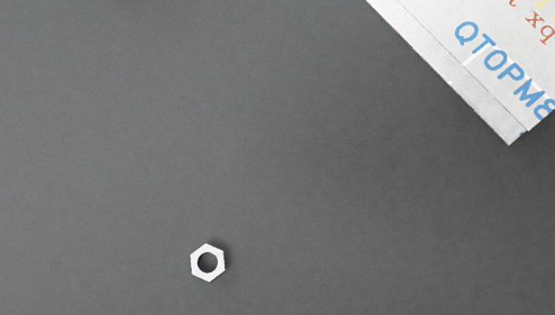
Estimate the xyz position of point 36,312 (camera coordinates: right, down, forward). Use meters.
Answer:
(-0.120, 0.077, 0.293)

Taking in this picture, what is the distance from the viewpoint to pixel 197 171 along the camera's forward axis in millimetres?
312

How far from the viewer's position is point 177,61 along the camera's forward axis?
329 mm

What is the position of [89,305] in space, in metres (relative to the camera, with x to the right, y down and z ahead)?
(-0.094, 0.074, 0.294)

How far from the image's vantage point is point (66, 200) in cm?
30.8

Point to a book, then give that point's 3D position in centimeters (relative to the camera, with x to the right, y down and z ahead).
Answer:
(486, 19), at (10.7, -7.1, 30.8)

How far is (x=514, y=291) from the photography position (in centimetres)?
29.8

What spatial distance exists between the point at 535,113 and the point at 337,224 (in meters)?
0.110

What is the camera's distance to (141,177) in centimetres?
31.1

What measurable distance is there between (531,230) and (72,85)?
25.4 cm

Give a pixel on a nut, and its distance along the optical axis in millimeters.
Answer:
[197,257], 293 millimeters

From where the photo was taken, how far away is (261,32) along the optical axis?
0.333 m

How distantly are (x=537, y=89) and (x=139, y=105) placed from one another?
8.07 inches

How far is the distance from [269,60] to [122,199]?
110mm

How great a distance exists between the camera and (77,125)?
0.318 metres

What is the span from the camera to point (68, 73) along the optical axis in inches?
12.85
